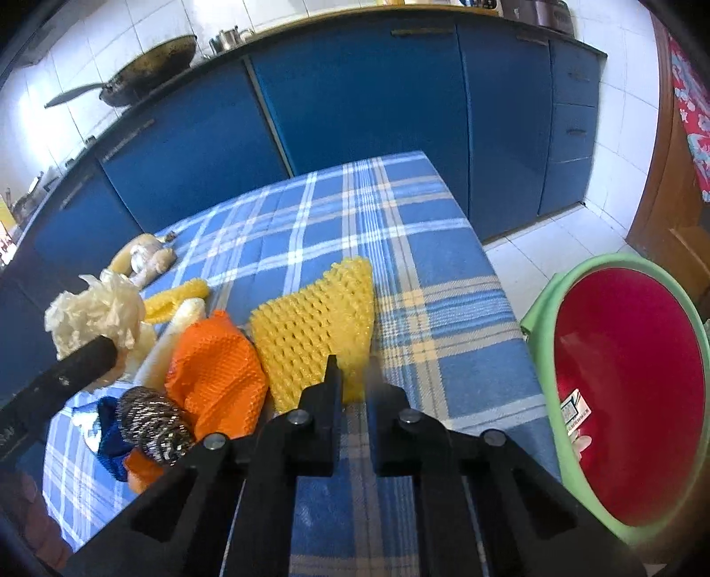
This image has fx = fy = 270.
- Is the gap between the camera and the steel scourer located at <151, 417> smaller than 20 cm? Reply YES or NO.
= YES
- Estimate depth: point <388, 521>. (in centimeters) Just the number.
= 9.3
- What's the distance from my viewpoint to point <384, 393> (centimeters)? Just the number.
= 9.3
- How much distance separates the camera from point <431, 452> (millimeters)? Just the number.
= 62
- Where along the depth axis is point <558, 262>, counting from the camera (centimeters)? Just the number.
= 78.4
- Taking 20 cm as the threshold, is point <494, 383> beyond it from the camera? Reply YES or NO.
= NO
